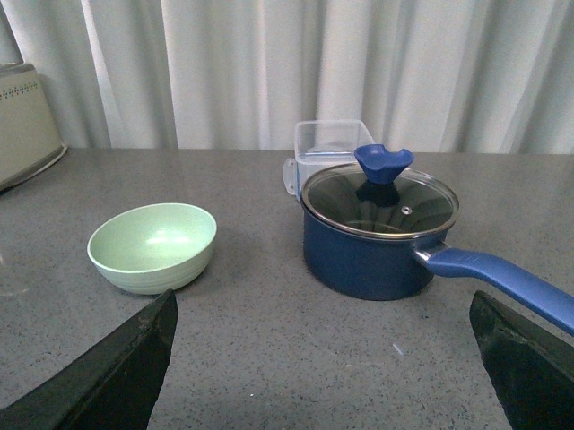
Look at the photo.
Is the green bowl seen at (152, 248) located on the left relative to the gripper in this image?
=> yes
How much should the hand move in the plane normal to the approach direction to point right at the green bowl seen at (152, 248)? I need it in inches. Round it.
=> It's 7 inches to the left and 7 inches down.
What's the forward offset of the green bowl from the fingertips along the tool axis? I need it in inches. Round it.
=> Still 11 inches.
